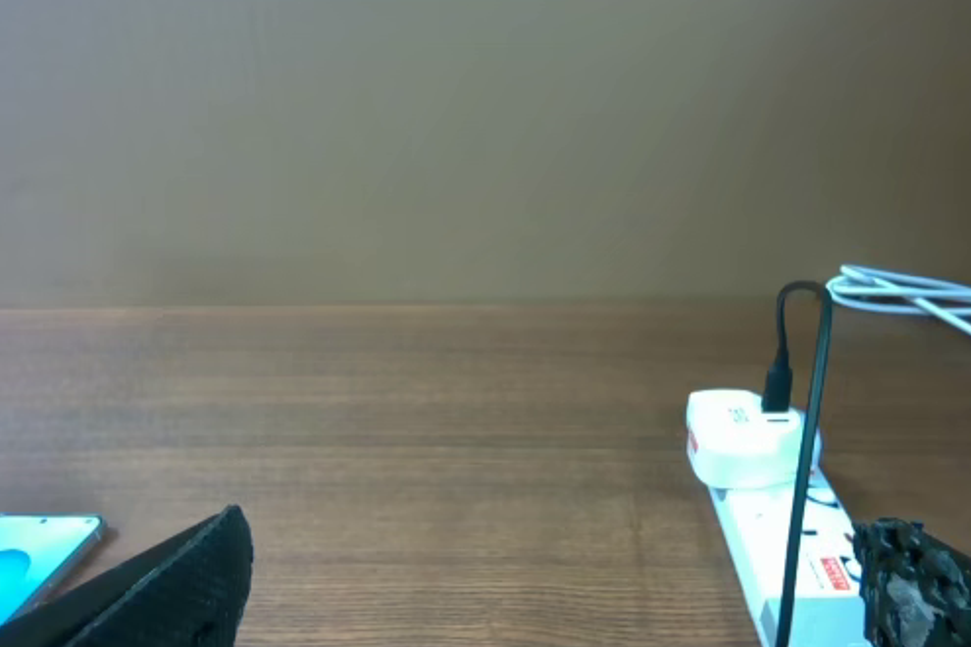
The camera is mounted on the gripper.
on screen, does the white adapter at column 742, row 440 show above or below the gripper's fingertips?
above
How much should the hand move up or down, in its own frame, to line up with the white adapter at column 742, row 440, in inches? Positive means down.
5.3
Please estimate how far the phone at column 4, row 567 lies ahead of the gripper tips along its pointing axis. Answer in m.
0.161
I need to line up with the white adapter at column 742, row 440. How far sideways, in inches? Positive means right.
3.9
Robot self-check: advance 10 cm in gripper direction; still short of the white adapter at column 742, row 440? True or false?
true
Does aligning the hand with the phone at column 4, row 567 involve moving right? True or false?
false
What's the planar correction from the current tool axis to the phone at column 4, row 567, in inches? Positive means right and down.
(-10.9, 6.9)
